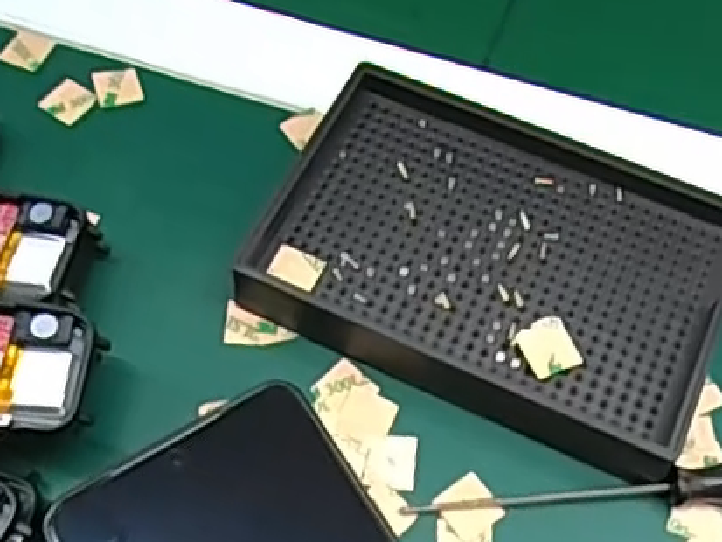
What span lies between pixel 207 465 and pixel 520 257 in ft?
0.370

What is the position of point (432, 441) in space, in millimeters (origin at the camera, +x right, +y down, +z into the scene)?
(21, 49, 290)

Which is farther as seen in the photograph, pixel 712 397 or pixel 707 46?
pixel 707 46

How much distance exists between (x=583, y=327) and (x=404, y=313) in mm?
53

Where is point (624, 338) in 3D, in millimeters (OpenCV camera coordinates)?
(78, 20, 295)

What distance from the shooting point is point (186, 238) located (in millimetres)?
322

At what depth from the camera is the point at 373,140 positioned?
329mm

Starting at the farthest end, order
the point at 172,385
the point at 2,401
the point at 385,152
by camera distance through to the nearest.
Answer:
the point at 385,152 → the point at 172,385 → the point at 2,401

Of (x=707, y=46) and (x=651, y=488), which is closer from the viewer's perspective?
(x=651, y=488)

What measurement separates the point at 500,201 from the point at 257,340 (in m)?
0.088

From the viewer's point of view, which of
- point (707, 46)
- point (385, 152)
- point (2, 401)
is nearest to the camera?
point (2, 401)

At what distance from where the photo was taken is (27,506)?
10.36 inches

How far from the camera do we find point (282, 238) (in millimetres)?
308

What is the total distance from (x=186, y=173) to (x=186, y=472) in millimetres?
110

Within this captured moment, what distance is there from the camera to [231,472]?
27.1cm

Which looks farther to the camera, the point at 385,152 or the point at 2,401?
the point at 385,152

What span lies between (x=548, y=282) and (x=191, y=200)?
119 millimetres

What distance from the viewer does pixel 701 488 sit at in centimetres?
27.4

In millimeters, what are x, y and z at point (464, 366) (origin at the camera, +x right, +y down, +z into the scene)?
(30, 27, 289)

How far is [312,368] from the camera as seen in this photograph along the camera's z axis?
0.989ft

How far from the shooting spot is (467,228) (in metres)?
0.313

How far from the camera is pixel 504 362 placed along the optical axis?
0.948ft

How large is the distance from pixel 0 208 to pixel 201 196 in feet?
0.206
